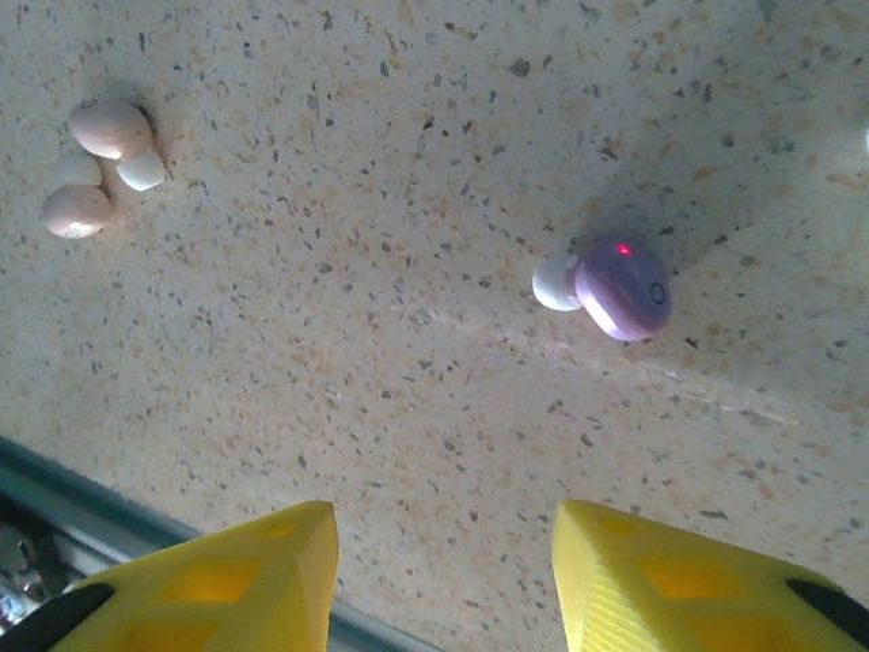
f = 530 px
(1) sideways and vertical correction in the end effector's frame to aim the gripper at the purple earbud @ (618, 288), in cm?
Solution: right: 3.3, up: 3.5
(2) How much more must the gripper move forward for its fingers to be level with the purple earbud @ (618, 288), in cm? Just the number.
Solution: 2.6
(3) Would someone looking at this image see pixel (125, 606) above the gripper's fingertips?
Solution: no
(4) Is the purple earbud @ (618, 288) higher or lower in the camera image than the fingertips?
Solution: higher
